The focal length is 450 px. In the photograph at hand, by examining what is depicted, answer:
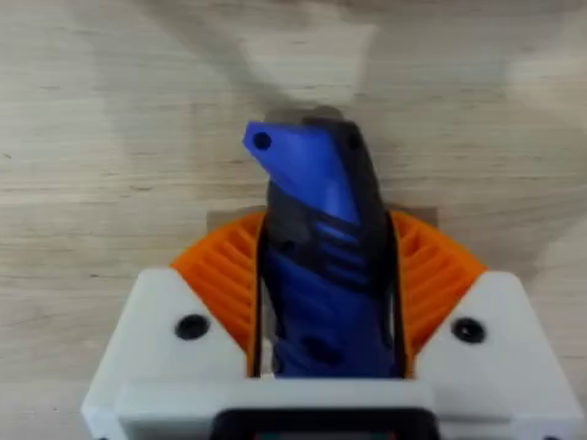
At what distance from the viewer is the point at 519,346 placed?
0.354ft

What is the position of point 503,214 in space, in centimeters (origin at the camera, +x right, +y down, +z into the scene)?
(9.6, -0.3, 20.0)

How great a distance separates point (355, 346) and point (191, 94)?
0.123 meters

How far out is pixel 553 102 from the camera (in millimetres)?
186

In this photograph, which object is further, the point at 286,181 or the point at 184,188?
the point at 184,188

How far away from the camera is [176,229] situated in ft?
0.680

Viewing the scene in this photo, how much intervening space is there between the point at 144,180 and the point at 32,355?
0.352 feet

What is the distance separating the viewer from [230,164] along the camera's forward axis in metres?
0.198

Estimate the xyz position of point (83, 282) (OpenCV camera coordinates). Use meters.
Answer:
(-0.098, 0.030, 0.216)

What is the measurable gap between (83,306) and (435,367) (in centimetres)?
17.6

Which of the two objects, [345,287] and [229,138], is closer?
[345,287]

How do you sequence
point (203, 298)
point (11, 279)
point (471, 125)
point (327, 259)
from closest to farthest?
1. point (203, 298)
2. point (327, 259)
3. point (471, 125)
4. point (11, 279)

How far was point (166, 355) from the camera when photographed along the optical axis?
11.2 centimetres

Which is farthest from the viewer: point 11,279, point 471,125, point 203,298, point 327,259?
point 11,279

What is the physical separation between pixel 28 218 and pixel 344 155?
147 millimetres

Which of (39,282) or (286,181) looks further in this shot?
(39,282)

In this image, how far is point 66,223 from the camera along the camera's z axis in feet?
0.684

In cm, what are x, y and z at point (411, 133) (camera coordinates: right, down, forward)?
(5.1, -3.8, 19.2)

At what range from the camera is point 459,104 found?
0.615ft

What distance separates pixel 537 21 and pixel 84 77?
0.620 feet

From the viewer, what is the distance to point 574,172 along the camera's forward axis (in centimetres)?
19.3

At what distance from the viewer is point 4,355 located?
22.8 cm
